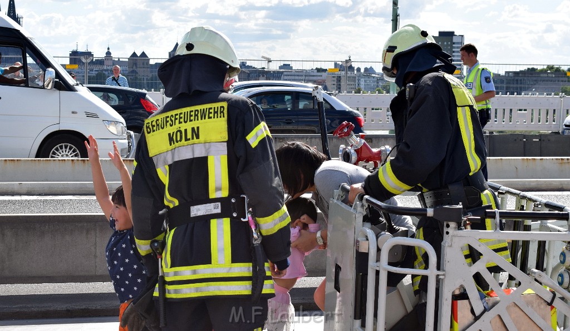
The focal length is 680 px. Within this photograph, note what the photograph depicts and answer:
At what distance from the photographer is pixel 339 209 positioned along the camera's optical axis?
128 inches

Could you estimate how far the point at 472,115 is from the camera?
10.6 feet

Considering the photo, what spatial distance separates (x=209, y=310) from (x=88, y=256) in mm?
2712

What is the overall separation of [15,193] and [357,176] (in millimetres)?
8205

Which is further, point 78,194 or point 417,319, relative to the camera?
point 78,194

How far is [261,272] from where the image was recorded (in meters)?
2.88

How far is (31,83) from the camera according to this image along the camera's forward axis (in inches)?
433

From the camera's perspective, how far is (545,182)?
11789 millimetres

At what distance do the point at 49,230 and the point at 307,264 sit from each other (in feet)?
6.77

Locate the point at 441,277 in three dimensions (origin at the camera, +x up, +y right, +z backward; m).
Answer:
(-0.45, 0.63, -2.76)

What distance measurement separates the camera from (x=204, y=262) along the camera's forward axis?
2873mm

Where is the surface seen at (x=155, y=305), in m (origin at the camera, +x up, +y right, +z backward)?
(-0.63, -0.58, -3.06)

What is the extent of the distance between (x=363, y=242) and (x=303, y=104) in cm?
1373

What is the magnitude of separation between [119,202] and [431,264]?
1.92m

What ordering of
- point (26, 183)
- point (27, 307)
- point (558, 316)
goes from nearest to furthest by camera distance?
point (558, 316) → point (27, 307) → point (26, 183)

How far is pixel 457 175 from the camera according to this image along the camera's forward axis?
316 centimetres

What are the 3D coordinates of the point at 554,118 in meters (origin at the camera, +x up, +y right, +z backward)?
(1.48, 8.40, -21.34)

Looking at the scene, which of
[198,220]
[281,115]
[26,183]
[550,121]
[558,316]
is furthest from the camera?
[550,121]

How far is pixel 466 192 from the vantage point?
10.5 ft

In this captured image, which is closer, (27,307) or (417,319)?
(417,319)

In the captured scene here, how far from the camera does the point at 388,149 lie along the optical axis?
14.2ft

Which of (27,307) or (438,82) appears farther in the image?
(27,307)

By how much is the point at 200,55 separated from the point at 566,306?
1925 millimetres
